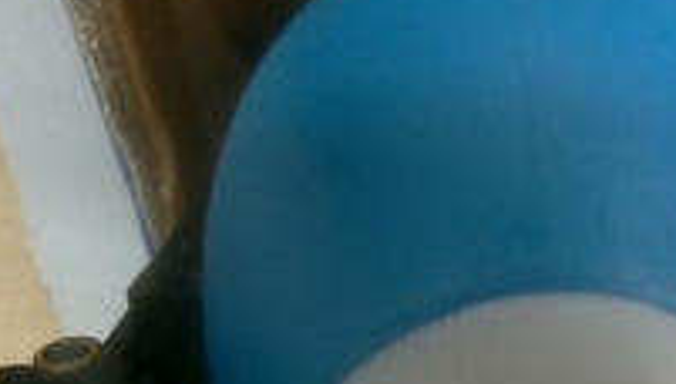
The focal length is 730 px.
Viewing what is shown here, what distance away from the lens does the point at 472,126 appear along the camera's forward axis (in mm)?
74

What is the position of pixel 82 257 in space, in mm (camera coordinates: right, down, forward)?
(-102, 26, 305)

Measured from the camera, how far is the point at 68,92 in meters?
0.280

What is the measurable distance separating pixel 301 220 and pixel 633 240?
1.37 inches

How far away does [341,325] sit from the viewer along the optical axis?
7.7 cm

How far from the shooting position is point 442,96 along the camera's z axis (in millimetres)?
75

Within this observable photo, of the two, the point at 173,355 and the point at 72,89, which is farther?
the point at 72,89

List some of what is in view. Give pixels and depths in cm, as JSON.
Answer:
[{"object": "blue-and-white bulb", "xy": [522, 224], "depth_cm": 7.2}]

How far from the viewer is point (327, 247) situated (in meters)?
0.078

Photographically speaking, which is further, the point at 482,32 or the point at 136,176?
the point at 136,176

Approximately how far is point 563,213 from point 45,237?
27.2 cm

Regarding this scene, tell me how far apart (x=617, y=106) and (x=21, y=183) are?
271mm

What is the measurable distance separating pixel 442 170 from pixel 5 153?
0.852 ft

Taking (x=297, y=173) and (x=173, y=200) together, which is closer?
(x=297, y=173)

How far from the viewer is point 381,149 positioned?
76mm

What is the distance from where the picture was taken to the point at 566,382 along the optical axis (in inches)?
2.31

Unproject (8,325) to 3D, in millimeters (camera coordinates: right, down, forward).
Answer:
(-142, 58, 332)

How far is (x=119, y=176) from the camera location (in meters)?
0.290
